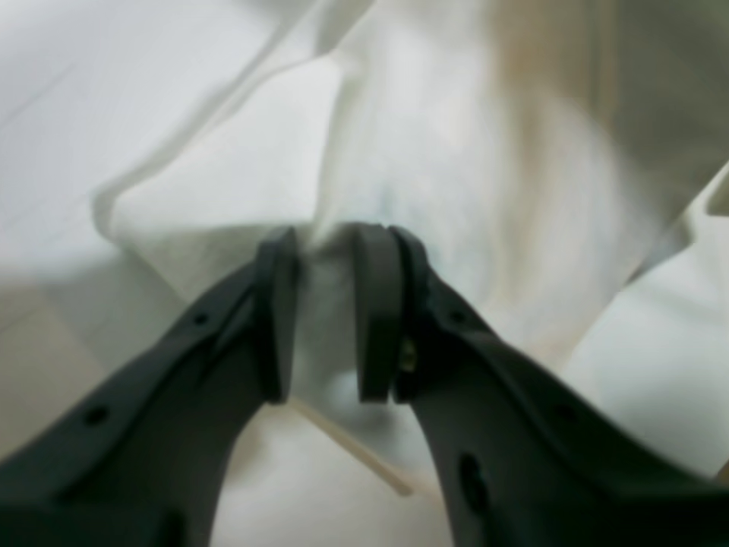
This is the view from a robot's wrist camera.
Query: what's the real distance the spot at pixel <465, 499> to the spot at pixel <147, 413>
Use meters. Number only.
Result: 0.059
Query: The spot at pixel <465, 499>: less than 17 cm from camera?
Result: Yep.
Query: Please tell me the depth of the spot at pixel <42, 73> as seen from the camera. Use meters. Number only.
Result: 0.117
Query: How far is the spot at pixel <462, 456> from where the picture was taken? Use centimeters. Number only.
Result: 8.0
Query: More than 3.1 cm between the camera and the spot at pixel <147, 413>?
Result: Yep.
